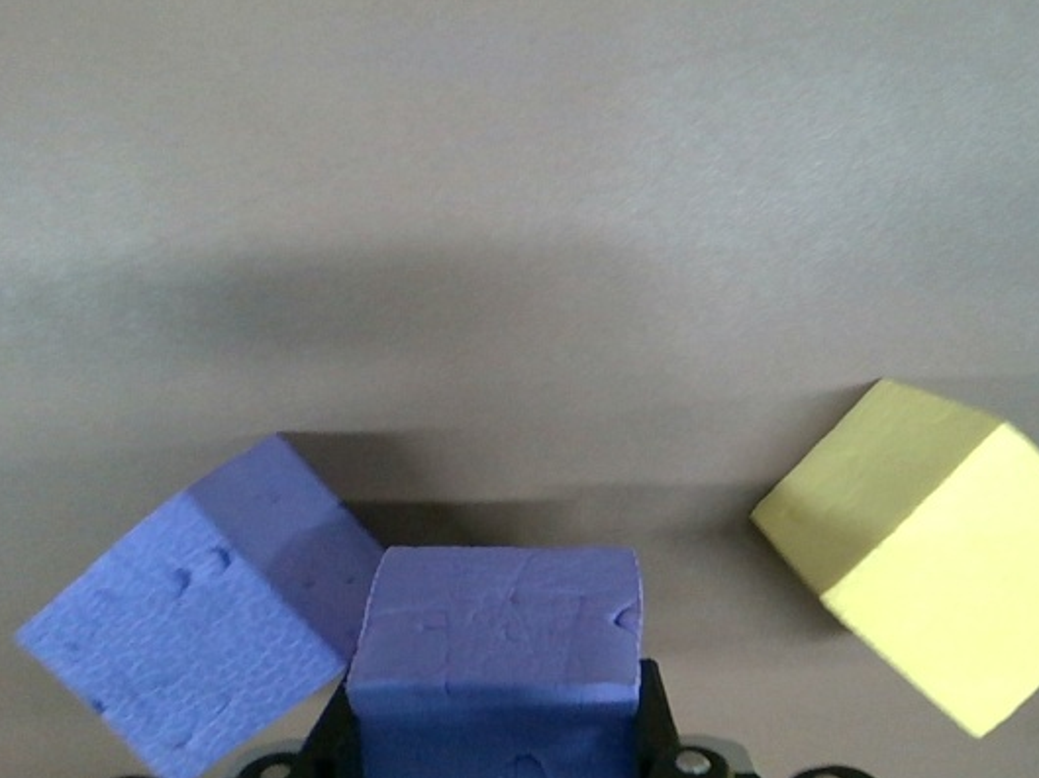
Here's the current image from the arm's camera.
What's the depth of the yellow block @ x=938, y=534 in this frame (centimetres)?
17.3

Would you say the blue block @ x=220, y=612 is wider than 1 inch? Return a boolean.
true

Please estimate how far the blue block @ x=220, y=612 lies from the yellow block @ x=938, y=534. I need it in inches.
6.7

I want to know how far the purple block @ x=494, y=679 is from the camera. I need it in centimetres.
13.4

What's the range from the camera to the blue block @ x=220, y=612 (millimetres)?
184

